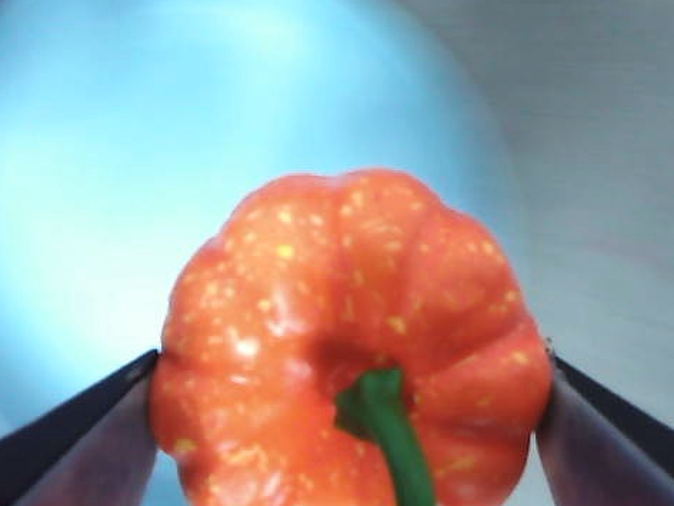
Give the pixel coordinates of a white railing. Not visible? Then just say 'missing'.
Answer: missing
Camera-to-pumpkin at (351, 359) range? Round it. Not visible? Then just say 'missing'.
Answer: 10 centimetres
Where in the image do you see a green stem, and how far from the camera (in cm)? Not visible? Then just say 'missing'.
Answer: (394, 459), 9 centimetres
